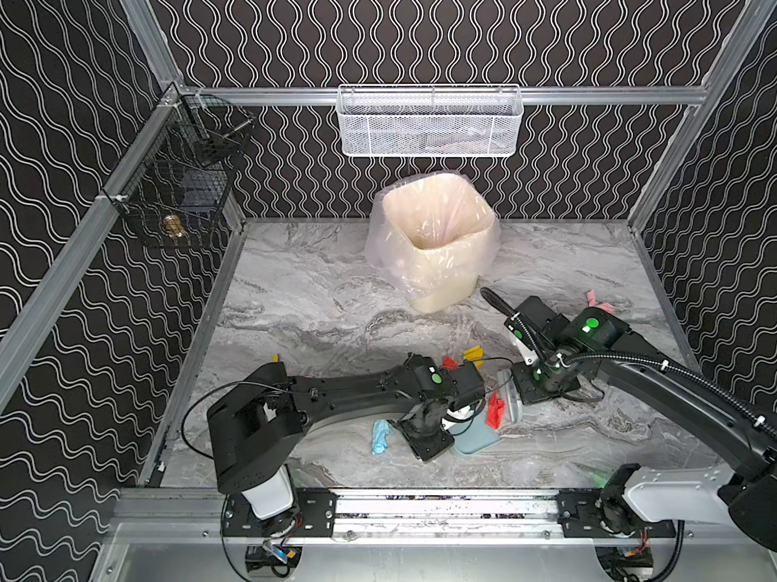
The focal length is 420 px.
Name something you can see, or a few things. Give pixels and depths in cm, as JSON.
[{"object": "beige trash bin with liner", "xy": [433, 236], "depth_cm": 99.8}]
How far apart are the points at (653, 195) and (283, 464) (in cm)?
114.2
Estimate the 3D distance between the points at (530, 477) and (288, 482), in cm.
45.9
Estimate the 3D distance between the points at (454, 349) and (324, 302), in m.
0.343
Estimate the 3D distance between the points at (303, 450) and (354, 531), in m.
0.180
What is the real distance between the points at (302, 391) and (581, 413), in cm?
64.8
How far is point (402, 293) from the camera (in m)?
0.891
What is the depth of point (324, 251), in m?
1.160
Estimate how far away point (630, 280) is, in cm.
110.0
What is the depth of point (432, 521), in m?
0.757
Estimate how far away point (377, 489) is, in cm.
79.0
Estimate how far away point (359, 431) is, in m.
0.862
